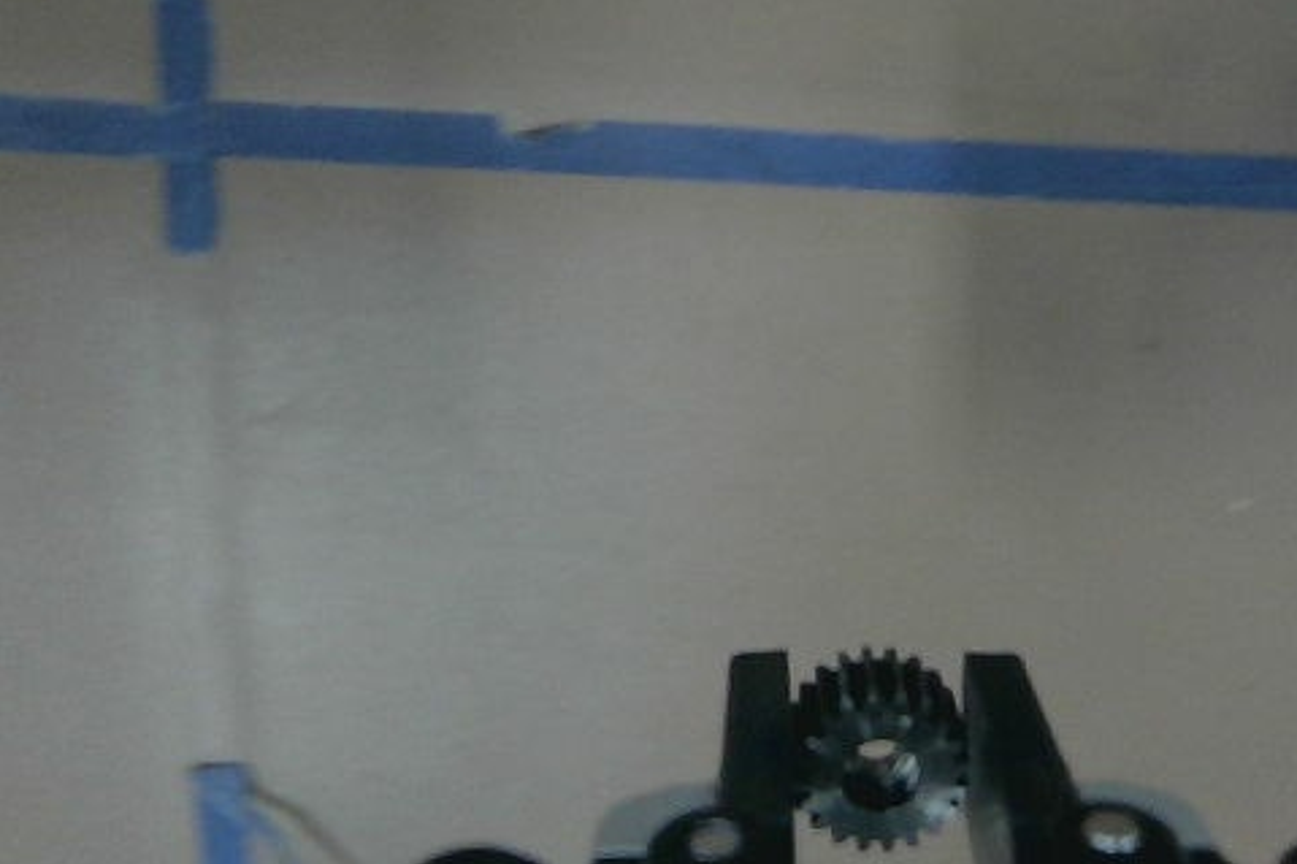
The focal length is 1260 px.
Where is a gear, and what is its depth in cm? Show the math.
Pixel: (875, 719)
Endpoints: (876, 658), (886, 848)
Span in pixels = √((886 − 876)² + (848 − 658)²) = 190 px
True span ≈ 2.2 cm
Depth = focal length × true span ÷ span in pixels = 1260 × 2.2 ÷ 190 = 14.6 cm
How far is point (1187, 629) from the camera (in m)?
0.242
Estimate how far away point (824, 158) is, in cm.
22.3
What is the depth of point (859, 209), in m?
0.225
